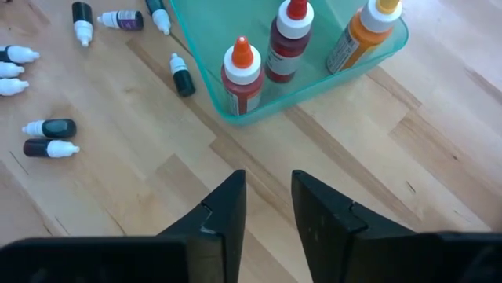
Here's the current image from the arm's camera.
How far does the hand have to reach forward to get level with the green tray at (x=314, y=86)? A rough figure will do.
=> 15 centimeters.
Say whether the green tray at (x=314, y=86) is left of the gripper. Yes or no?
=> No.
